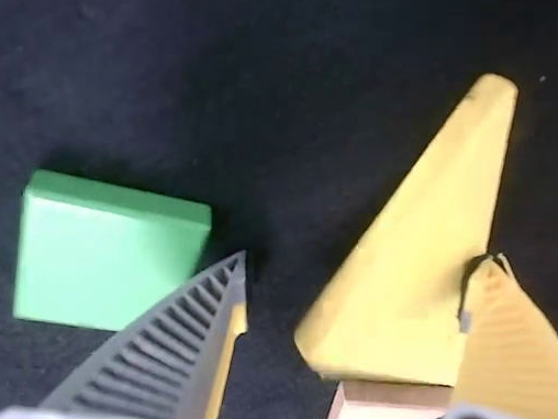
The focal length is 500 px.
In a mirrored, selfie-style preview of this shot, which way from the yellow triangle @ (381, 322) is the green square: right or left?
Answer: Right.
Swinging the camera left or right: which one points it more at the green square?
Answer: Left.
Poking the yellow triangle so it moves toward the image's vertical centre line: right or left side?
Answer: Right.
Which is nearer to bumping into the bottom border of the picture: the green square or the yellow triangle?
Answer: The yellow triangle.
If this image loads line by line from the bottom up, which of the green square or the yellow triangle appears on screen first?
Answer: The yellow triangle.
